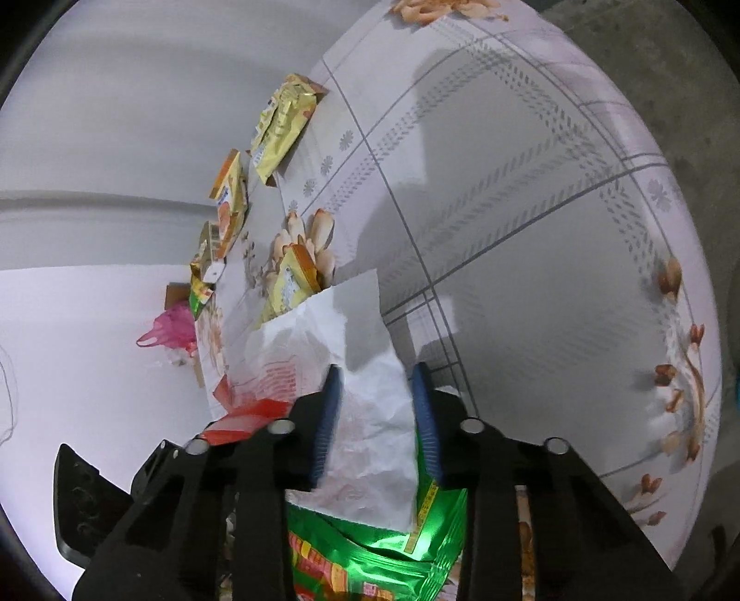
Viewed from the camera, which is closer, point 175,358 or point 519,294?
point 519,294

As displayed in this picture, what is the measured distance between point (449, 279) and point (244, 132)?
97.0cm

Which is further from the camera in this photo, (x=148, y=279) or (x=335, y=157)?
(x=148, y=279)

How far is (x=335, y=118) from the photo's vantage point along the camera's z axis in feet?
0.537

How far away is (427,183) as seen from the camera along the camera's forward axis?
11.6 centimetres

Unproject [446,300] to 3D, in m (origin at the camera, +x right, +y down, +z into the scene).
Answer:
(0.028, -0.002, 0.112)

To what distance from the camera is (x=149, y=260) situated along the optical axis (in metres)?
0.903

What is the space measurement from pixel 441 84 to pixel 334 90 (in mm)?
101

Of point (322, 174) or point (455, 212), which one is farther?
point (322, 174)

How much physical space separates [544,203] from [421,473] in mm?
116

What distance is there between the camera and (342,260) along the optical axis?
0.160 m

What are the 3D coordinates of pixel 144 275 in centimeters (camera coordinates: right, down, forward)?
(-100.8, -13.7, 92.9)

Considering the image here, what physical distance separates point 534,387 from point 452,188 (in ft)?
0.272

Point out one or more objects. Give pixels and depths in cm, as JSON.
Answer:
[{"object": "white paper sheet", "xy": [366, 416], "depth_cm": 12.6}]

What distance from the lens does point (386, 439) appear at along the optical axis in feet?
0.390

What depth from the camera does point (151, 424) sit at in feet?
3.389

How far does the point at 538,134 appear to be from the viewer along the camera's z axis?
0.257 ft

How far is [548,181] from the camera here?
0.259ft
